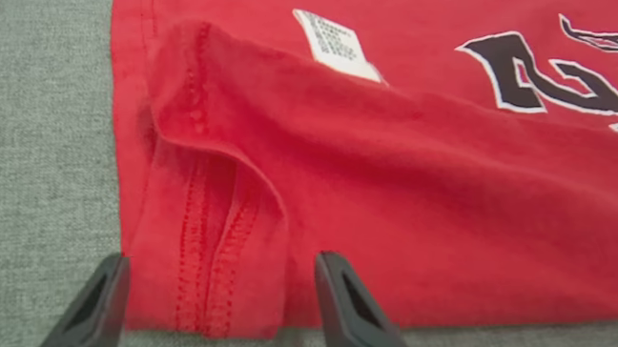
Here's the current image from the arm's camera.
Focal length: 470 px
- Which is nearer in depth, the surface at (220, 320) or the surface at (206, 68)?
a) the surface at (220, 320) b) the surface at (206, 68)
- a) the surface at (220, 320)
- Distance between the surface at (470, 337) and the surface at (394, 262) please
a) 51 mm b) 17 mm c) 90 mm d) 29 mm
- d) 29 mm
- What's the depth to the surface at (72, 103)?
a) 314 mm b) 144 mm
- b) 144 mm
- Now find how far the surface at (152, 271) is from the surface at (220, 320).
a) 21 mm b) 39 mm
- a) 21 mm
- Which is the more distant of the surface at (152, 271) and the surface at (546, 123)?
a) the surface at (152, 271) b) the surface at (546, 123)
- b) the surface at (546, 123)
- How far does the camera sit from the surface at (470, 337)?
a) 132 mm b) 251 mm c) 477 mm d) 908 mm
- a) 132 mm
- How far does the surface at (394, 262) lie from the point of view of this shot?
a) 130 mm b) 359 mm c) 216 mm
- a) 130 mm
